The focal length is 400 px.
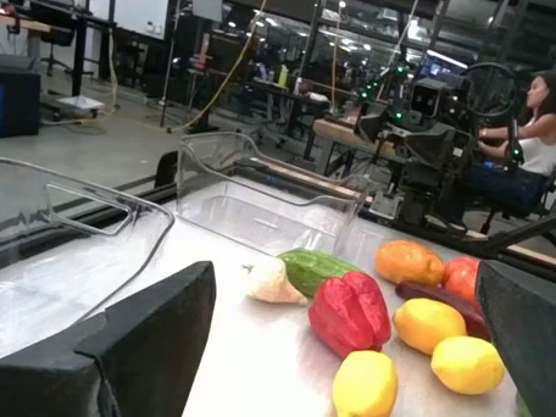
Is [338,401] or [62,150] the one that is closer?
[338,401]

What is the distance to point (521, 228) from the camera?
68.1 cm

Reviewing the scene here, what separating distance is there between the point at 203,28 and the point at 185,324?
4844mm

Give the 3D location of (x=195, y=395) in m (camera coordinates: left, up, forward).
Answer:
(0.059, -0.135, 0.288)

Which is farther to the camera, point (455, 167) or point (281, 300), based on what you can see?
point (455, 167)

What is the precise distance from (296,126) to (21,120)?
8.771 ft

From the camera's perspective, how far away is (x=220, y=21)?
4.380 meters

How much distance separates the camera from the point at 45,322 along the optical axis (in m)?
0.323

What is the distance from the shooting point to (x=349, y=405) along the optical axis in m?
0.272

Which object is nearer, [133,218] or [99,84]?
[133,218]

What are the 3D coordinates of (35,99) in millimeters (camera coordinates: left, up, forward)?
(1848, 838, 3174)

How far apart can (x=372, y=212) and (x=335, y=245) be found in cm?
22.1

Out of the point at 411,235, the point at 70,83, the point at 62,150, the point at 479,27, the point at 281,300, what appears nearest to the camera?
the point at 281,300

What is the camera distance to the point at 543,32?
157.18 inches

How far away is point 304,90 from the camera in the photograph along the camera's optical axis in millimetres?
4136

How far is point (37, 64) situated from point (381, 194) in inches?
134.70

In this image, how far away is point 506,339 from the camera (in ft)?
0.288

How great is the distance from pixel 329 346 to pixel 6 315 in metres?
0.269

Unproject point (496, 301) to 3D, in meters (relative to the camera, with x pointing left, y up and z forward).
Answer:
(-0.054, -0.023, 0.092)

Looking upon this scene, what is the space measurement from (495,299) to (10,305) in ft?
1.190

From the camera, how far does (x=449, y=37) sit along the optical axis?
4.199 metres

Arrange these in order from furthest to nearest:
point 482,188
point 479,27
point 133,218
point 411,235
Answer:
point 479,27, point 482,188, point 411,235, point 133,218

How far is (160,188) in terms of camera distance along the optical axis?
605 millimetres
